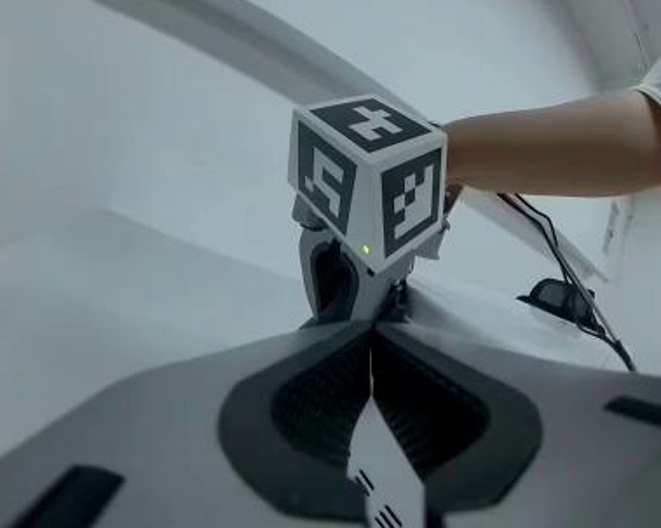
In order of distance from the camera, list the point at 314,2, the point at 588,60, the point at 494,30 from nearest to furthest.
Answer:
1. the point at 314,2
2. the point at 494,30
3. the point at 588,60

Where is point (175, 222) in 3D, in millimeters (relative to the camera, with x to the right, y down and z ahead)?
(-499, -115, 797)

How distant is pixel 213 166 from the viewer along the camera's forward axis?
776 mm

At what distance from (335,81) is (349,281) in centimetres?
85.8

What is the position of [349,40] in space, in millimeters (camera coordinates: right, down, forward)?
(39, -675, 622)

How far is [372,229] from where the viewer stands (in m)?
0.122

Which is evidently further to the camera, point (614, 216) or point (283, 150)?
point (614, 216)

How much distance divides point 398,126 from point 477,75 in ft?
3.675

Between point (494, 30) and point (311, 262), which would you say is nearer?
point (311, 262)

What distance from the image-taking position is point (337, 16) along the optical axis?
58.3 cm

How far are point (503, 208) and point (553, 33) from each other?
4.005 ft

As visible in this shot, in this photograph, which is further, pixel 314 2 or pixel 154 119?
pixel 154 119

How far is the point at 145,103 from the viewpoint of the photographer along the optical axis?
2.103 feet

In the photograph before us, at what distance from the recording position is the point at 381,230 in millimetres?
124

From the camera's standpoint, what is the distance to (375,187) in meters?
0.108

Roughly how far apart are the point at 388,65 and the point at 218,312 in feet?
2.862

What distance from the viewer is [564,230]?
1.343m

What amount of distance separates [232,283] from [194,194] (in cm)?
31.1

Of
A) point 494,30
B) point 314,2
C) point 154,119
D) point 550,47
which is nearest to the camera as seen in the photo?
point 314,2

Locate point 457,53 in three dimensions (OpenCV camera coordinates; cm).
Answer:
(49.1, -81.8, 74.3)

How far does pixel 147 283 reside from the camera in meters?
0.552

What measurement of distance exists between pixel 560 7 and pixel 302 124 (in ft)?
7.646

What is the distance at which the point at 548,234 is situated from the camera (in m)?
1.435
